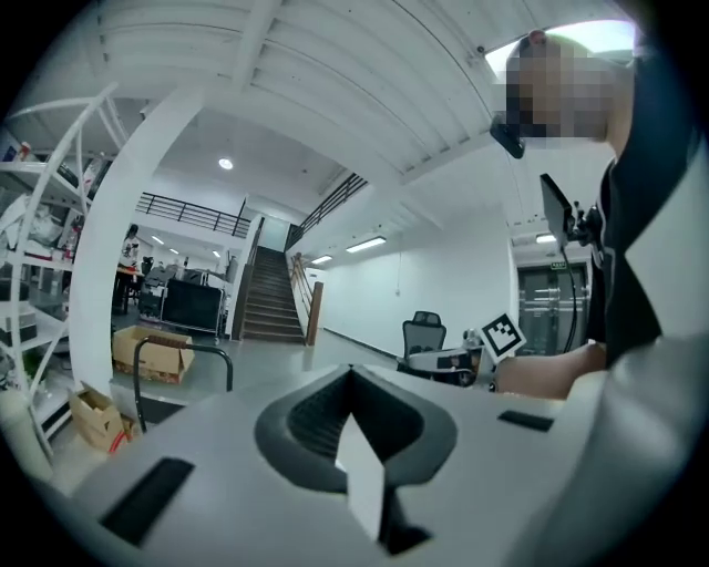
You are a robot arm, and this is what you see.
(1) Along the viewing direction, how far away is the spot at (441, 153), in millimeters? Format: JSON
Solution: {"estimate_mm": 1423}
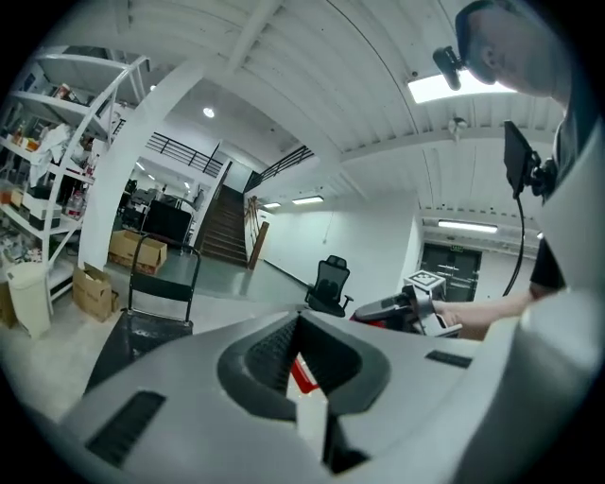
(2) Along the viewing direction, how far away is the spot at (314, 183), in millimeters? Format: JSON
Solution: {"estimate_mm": 3472}
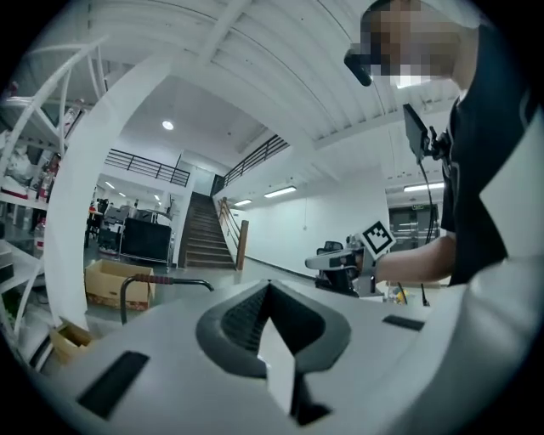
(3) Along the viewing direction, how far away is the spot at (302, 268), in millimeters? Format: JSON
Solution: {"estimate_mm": 3146}
